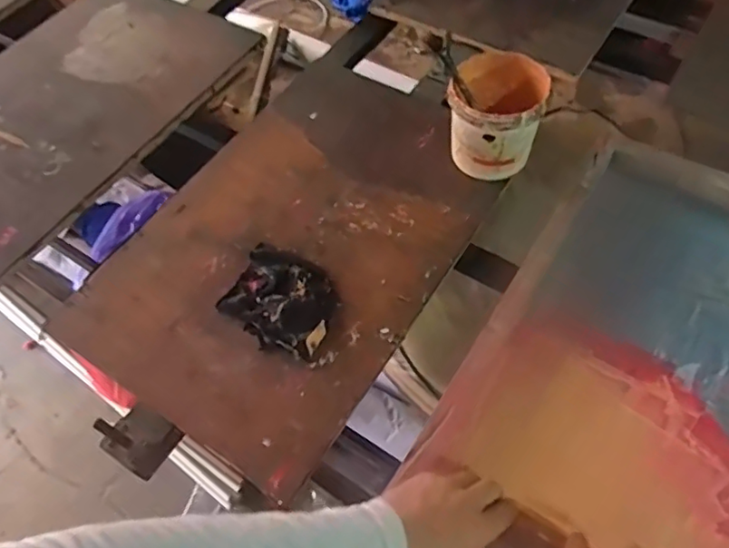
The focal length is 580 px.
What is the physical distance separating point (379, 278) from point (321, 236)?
10.4 cm

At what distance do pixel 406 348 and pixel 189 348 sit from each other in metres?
0.620

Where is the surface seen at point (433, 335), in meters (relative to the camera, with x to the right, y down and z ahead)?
(0.148, 0.131, 1.239)

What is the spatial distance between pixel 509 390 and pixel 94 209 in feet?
4.873

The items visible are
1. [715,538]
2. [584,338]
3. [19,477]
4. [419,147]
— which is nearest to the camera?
[715,538]

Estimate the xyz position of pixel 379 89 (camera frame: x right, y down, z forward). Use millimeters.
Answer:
(25, -307, 962)

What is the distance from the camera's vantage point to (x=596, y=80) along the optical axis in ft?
7.458

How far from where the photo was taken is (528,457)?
0.619 m

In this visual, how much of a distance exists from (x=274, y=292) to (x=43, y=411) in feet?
4.060

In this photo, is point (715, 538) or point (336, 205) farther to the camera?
point (336, 205)

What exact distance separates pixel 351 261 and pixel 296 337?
0.450 feet

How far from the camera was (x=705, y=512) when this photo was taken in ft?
1.898

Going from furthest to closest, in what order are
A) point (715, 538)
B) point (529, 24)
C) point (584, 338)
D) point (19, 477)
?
point (19, 477)
point (529, 24)
point (584, 338)
point (715, 538)

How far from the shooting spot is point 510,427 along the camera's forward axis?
629mm

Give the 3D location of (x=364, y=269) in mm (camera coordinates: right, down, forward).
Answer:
(-1, -7, 763)

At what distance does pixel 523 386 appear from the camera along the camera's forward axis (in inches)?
25.57

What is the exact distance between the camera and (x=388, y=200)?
820mm

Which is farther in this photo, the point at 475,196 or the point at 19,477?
the point at 19,477

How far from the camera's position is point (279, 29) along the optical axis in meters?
2.308

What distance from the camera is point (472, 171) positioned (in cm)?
82.0

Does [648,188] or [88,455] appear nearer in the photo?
[648,188]

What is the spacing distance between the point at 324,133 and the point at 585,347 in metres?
0.502

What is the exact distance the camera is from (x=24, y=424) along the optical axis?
1620 millimetres
